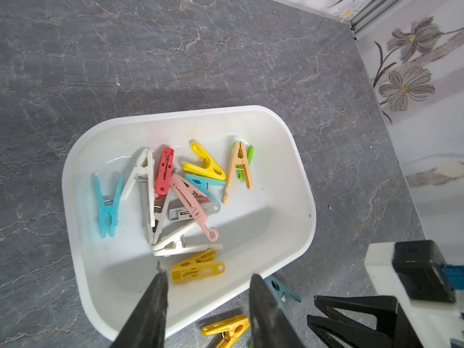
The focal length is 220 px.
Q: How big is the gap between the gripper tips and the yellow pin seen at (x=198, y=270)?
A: 14.1 cm
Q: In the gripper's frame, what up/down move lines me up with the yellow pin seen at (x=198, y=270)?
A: 10.8 cm down
